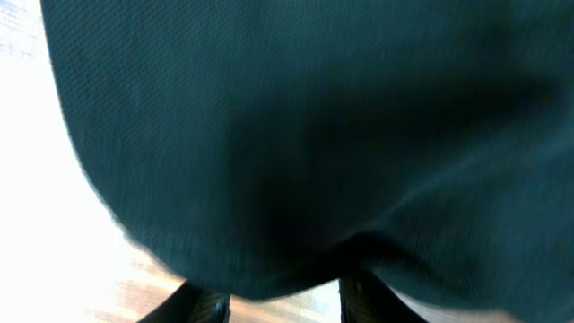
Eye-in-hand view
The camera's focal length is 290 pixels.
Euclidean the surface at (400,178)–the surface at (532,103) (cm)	5
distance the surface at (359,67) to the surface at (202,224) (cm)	7
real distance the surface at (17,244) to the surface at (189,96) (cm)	8
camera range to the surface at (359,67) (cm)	9
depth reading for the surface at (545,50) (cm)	9
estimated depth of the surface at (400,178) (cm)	9
